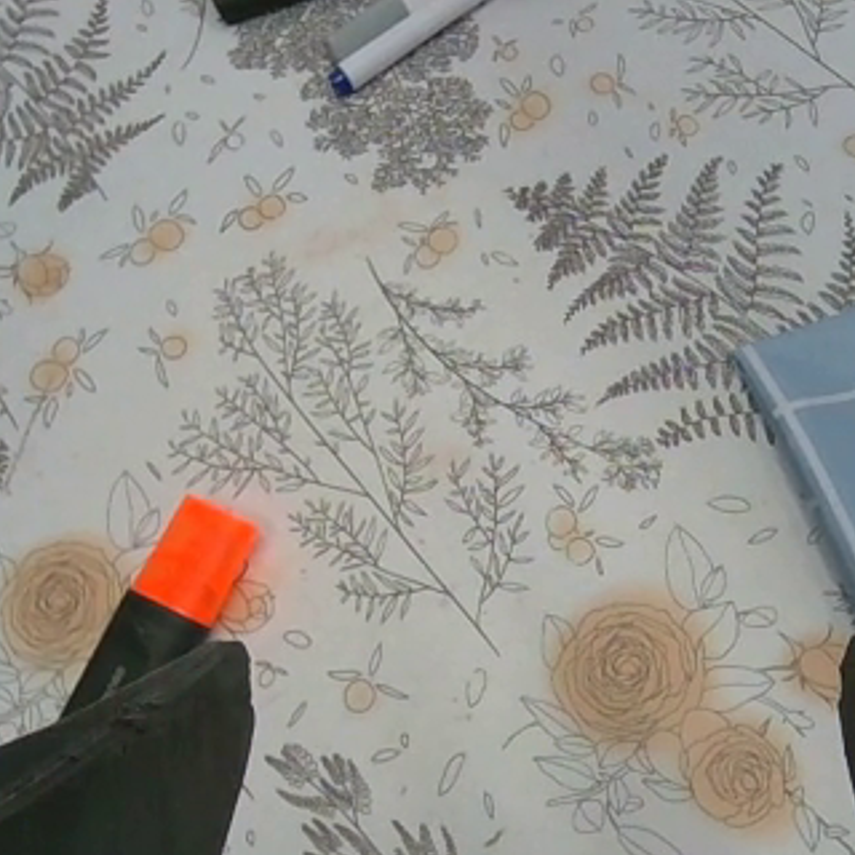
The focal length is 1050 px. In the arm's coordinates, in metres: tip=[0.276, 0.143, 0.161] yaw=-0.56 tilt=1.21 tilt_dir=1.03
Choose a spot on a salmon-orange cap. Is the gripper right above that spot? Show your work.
Salmon-orange cap: at (199, 559)
Going straight down, the gripper lands at: (585, 781)
Error right in the image ≈ -0.109 m
Error up in the image ≈ 0.061 m
Image right, in the arm's axes = (cos(yaw), sin(yaw)) = (cos(-0.56), sin(-0.56)) = (0.847, -0.531)
Image up, in the arm's axes = (-sin(yaw), cos(yaw)) = (0.531, 0.847)
Move = error right × image right + error up × image up = -0.109 × (0.847, -0.531) + 0.061 × (0.531, 0.847) = (-0.060, 0.110) m
Goal = tip + move = (0.276, 0.143) + (-0.060, 0.110) = (0.216, 0.253) m
Length of the move = √((-0.060)² + 0.110²) = 0.125 m
Lined up (within 0.02 m)? 0.125 ≥ 0.02, so no
